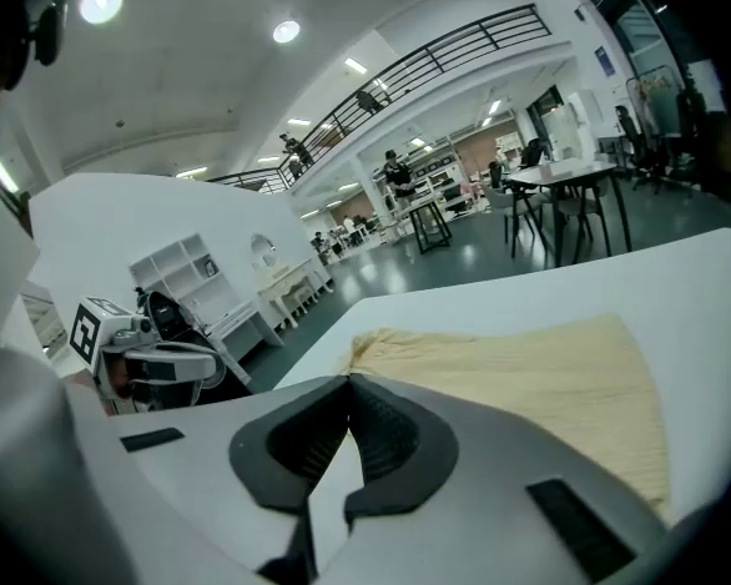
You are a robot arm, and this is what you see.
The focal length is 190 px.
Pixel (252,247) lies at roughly 2.71 m from the camera.
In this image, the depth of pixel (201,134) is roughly 3.43 m.
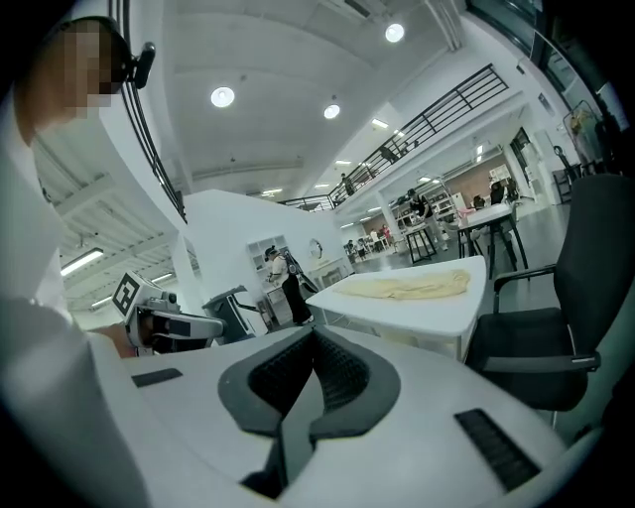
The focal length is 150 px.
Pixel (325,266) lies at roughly 3.99 m from the camera.
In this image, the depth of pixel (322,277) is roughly 3.97 m.
